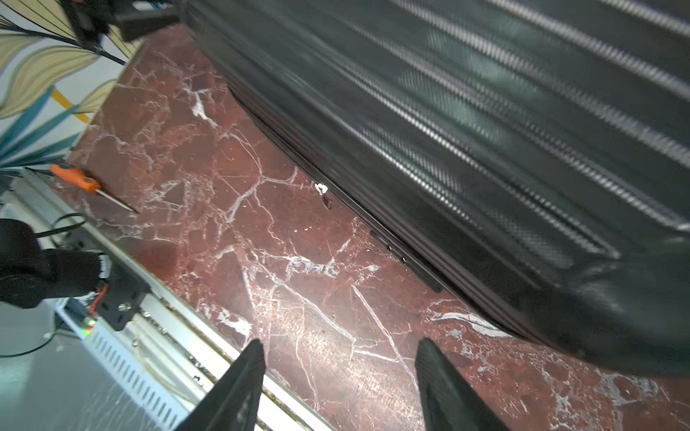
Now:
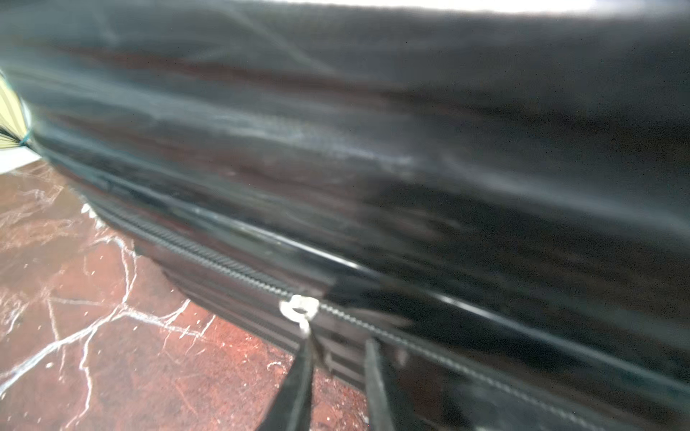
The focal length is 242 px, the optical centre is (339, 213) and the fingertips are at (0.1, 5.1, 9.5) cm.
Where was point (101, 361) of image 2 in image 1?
[267, 203]
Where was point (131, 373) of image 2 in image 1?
[285, 206]
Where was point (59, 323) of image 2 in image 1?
[235, 187]
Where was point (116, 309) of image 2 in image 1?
[259, 178]
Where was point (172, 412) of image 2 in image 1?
[311, 219]
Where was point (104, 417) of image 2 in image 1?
[282, 223]
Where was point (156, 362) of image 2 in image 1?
[294, 201]
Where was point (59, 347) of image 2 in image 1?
[243, 198]
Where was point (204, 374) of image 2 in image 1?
[319, 204]
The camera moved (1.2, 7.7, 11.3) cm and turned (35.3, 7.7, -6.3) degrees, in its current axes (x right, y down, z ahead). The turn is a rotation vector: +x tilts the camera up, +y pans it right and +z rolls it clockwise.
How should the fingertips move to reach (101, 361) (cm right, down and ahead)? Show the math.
Match in image 1: (267, 203)
Lens distortion: small
Without the rotation = (267, 203) rotated by (-35.3, -7.7, 6.3) degrees = (204, 361)
Parallax in x = 204 - 101 = 103 px
Pixels from centre = 204 - 339 = -135 px
Depth = (focal length * move right - pixels from centre * move ahead) / parallax = (242 * 1.2 - (-135) * 11.3) / 103 = (290.4 - (-1525.5)) / 103 = 1815.9 / 103 = 17.6 cm
Right of the camera ≈ -17.4 cm
Down from the camera ≈ 10.1 cm
From the fingertips = (right, down, depth) - fingertips = (-17.4, 10.1, 17.6) - (0.1, 5.1, 9.5) = (-17.5, 5.0, 8.1) cm
Between the fingers? no
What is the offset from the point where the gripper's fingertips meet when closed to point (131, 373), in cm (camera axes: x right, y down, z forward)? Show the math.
Match in image 1: (285, 206)
Lens distortion: small
Without the rotation = (285, 206) rotated by (-35.3, -7.7, 6.3) degrees = (226, 367)
Parallax in x = 226 - 131 = 95 px
Pixels from centre = 226 - 339 = -113 px
Depth = (focal length * move right - pixels from centre * move ahead) / parallax = (242 * 1.2 - (-113) * 11.3) / 95 = (290.4 - (-1276.9)) / 95 = 1567.3 / 95 = 16.5 cm
Right of the camera ≈ -14.2 cm
Down from the camera ≈ 10.3 cm
From the fingertips = (right, down, depth) - fingertips = (-14.2, 10.3, 16.5) - (0.1, 5.1, 9.5) = (-14.3, 5.2, 7.0) cm
Between the fingers? no
